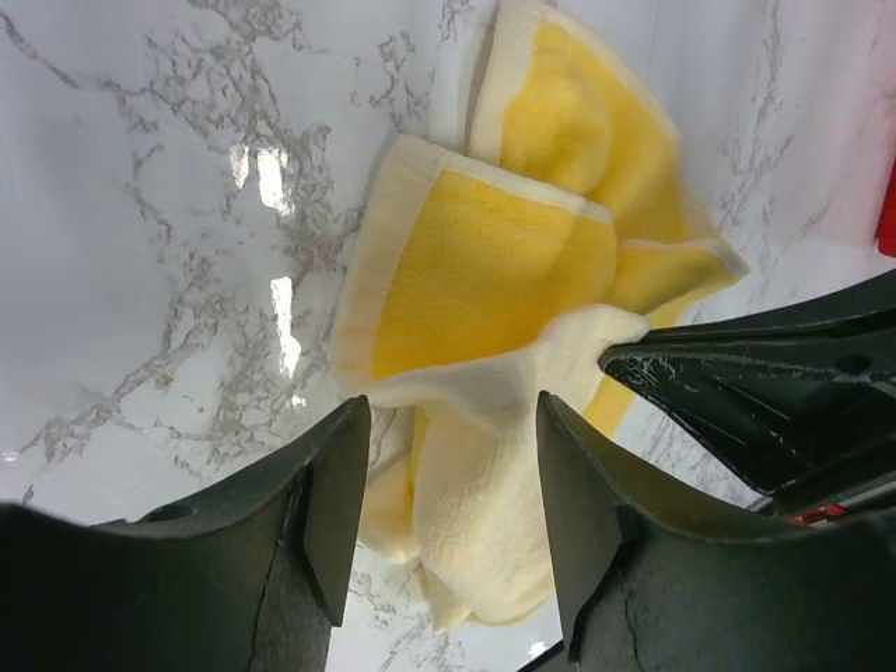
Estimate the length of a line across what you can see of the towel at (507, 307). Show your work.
Real span ≈ 22.2 cm
Edges: (366, 544), (641, 85)
Apparent span = √((641 - 366)² + (544 - 85)²) = 535 px
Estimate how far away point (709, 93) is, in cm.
25.6
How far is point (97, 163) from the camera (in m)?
0.13
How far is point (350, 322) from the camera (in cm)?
19.1
